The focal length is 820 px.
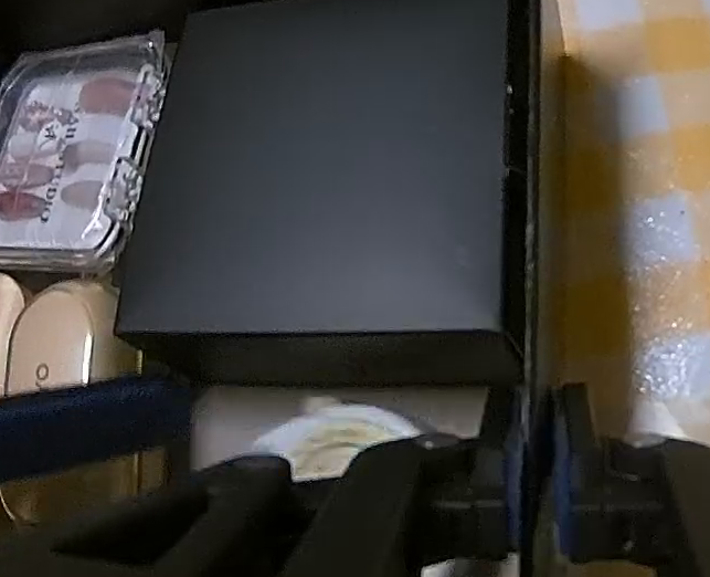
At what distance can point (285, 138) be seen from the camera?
200 mm

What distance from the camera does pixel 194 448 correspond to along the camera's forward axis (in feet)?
0.735

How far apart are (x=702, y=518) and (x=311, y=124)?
0.483 ft

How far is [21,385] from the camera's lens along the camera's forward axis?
0.674 ft

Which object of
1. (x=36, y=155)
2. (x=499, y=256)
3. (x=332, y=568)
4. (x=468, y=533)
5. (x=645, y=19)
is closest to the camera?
(x=332, y=568)

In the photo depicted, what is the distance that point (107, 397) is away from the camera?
0.177 meters

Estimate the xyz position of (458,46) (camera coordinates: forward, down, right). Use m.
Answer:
(0.193, -0.059, 0.024)

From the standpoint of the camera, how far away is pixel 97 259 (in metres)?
0.225

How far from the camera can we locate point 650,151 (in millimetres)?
213

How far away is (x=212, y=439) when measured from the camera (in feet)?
0.733

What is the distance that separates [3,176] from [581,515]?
0.224m

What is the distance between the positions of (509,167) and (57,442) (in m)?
0.118

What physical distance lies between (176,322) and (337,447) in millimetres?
48

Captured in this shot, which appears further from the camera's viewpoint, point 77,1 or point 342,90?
point 77,1

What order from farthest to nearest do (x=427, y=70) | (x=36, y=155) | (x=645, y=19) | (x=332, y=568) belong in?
(x=36, y=155), (x=645, y=19), (x=427, y=70), (x=332, y=568)

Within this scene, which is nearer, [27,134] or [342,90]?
[342,90]

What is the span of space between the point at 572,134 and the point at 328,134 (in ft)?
0.236

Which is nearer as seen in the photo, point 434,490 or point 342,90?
point 434,490

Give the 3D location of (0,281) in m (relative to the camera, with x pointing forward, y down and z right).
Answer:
(0.239, 0.000, -0.111)

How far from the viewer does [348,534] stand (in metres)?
0.077

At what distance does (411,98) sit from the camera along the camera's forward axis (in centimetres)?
19.2

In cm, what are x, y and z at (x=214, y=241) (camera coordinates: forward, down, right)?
(19.7, -1.1, -3.4)

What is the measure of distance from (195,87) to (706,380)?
0.153 meters
